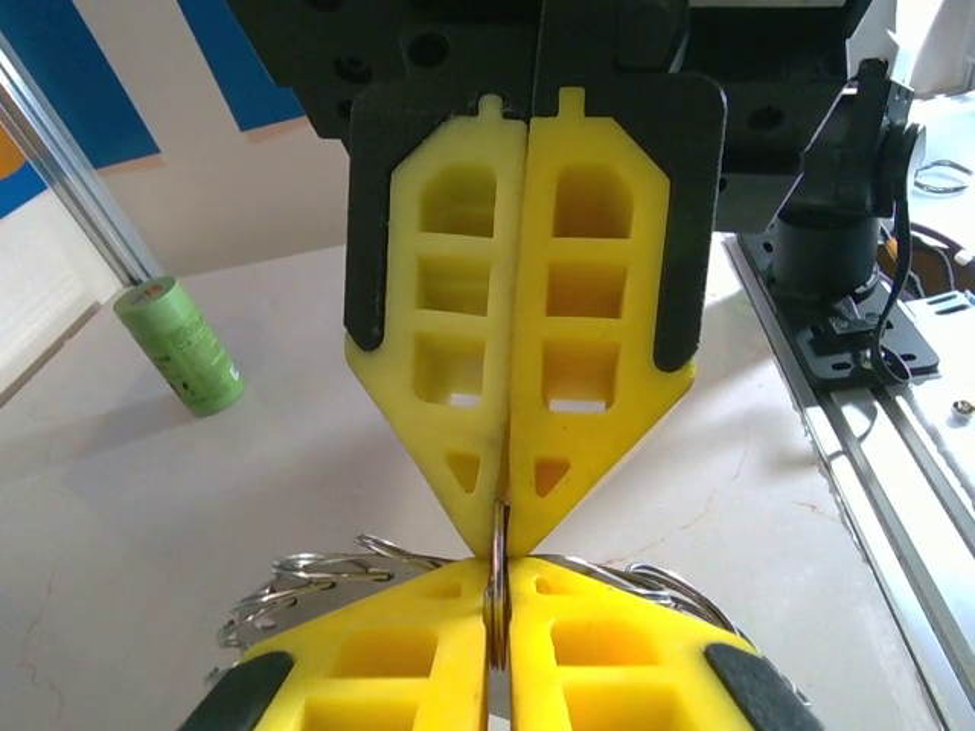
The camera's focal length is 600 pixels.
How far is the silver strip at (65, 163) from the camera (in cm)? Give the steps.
Physical size ≈ 5.5 cm
Opposite edges: (42, 179), (82, 152)
Size in pixels = √((82 − 42)² + (179 − 152)²) = 48 px
Distance = focal length × physical size / size in pixels = 600 × 5.5 / 48 = 68.8 cm
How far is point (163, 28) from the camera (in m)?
0.639
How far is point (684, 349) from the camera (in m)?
0.080
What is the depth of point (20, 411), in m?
0.576
